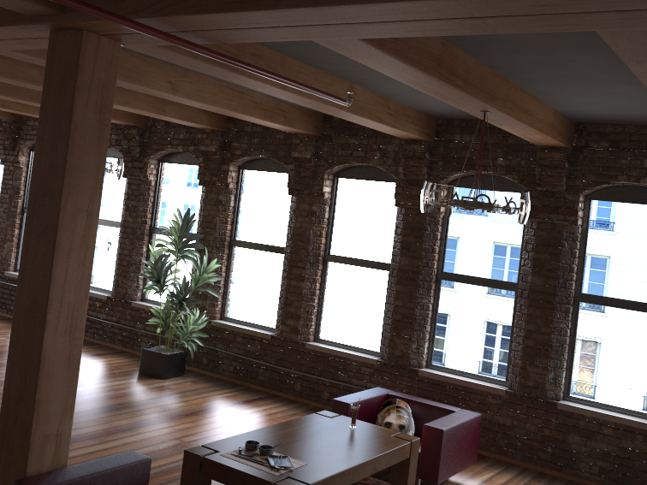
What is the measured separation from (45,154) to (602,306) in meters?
5.41

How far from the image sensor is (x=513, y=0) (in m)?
2.77

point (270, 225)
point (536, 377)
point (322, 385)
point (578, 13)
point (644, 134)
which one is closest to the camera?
point (578, 13)

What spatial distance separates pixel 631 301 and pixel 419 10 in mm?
5142

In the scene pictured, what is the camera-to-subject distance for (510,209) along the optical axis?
536 centimetres

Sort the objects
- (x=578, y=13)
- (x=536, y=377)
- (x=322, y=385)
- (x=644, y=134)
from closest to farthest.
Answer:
(x=578, y=13) → (x=644, y=134) → (x=536, y=377) → (x=322, y=385)

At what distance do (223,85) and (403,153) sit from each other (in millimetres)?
2086

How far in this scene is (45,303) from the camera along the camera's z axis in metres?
4.22

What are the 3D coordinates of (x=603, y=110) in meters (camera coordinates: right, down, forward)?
(2.43, -1.14, 6.55)

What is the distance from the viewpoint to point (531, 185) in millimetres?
7580

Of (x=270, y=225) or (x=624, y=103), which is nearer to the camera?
(x=624, y=103)

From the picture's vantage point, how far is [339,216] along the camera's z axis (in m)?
9.05

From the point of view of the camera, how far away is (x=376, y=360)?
850cm

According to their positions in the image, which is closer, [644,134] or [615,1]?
[615,1]

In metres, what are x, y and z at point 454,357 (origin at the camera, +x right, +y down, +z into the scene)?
(1.39, 1.22, 8.20)

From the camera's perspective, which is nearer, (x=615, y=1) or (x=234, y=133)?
(x=615, y=1)

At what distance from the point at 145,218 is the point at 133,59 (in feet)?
14.7

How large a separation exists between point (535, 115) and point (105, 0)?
3.81m

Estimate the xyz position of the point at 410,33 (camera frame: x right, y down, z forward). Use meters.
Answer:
(0.40, -0.96, 3.44)

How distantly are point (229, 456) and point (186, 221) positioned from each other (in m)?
4.52

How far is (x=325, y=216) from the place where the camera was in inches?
355

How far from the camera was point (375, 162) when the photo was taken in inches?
336

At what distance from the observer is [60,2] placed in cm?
333
